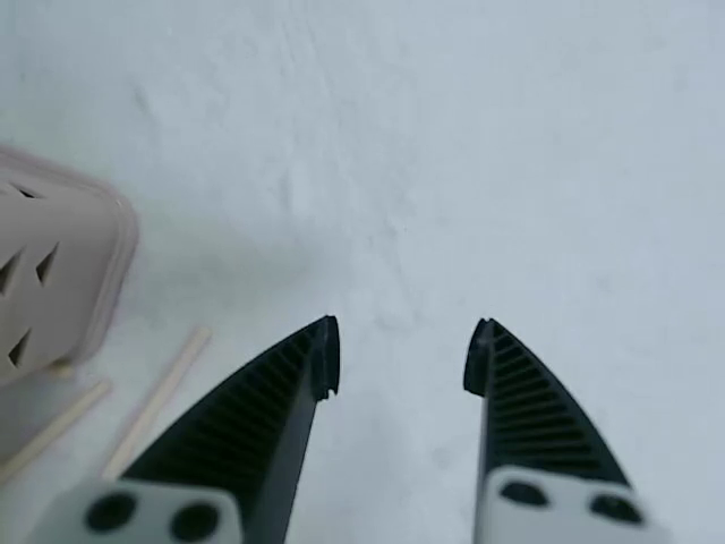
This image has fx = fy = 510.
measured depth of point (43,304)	15.4 cm
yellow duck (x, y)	not visible
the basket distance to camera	15.4 cm
